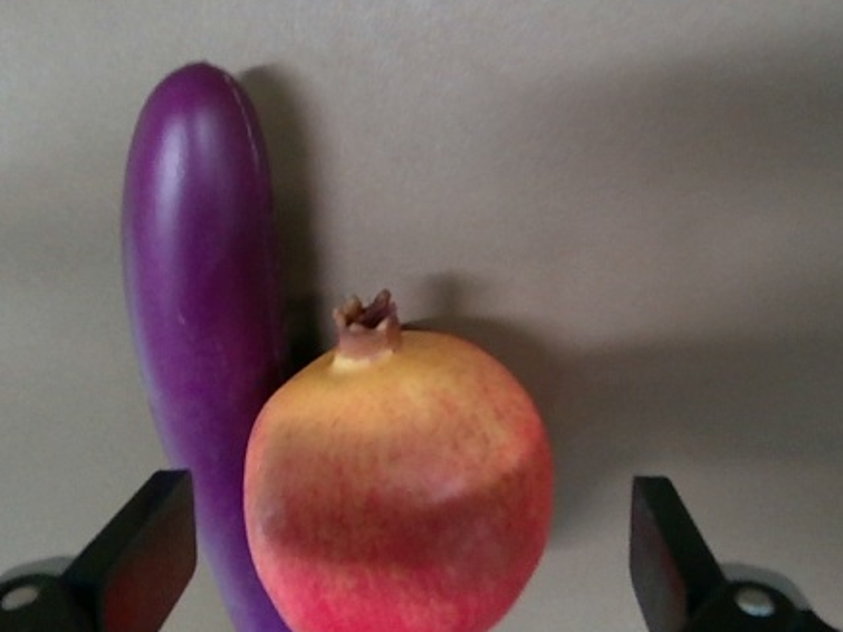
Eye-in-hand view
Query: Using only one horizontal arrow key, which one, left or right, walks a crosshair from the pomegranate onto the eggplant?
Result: left
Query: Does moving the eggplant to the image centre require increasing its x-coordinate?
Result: yes
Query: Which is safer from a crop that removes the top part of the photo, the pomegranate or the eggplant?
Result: the pomegranate
